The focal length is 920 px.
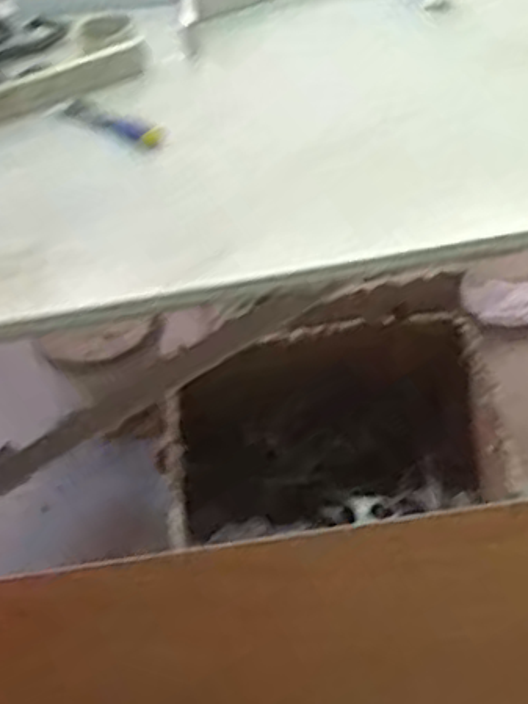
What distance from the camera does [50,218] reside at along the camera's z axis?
3.436 feet

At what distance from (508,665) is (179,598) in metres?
0.14

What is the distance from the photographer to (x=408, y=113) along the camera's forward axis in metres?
1.17

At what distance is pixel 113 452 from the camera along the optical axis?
186.2 cm

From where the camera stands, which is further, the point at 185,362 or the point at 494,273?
the point at 494,273

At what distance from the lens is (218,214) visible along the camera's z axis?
103.4 cm

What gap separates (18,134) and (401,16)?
605 mm

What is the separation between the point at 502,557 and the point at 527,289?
1898 mm

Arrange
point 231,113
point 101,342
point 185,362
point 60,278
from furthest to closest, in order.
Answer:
point 101,342 → point 185,362 → point 231,113 → point 60,278

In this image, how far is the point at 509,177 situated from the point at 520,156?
5.5cm

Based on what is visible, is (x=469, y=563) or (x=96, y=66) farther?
(x=96, y=66)

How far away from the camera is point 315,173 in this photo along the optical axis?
3.383ft

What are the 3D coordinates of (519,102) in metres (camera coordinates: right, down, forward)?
(0.350, -0.341, 1.230)

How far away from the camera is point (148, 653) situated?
401 mm

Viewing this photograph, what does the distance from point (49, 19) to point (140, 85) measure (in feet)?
0.75

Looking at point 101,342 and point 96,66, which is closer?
point 96,66

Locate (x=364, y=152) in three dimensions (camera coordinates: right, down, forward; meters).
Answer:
(0.119, -0.237, 1.075)

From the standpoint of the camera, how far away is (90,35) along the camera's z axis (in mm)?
1395

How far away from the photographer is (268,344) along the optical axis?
73.22 inches

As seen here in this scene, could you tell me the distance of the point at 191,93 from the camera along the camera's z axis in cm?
122.8

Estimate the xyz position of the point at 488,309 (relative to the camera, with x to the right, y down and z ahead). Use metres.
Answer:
(0.534, -0.103, 2.193)

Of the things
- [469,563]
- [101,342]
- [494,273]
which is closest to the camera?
[469,563]

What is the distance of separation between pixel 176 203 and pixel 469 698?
0.77 m
